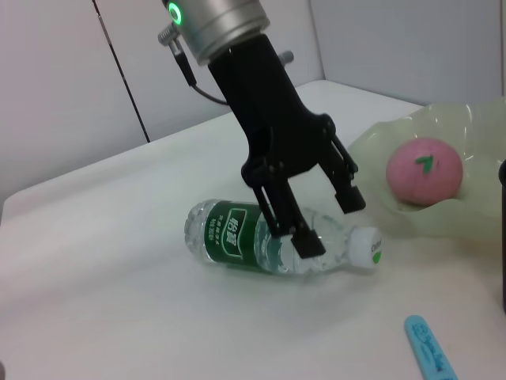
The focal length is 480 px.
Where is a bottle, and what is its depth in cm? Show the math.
Pixel: (225, 233)
Edge pixels: (185, 230), (381, 250)
Size in the image = √((381 − 185)² + (250 − 230)²) = 197 px
True size ≈ 17.7 cm
Distance = focal length × true size ÷ size in the image = 480 × 17.7 ÷ 197 = 43.1 cm
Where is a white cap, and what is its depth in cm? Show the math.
Pixel: (364, 239)
Edge pixels: (364, 267), (366, 228)
Size in the image = √((366 − 364)² + (267 − 228)²) = 39 px
True size ≈ 3.1 cm
Distance = focal length × true size ÷ size in the image = 480 × 3.1 ÷ 39 = 38.2 cm
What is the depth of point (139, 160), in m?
0.769
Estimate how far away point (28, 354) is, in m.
0.414
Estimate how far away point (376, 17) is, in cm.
69.4
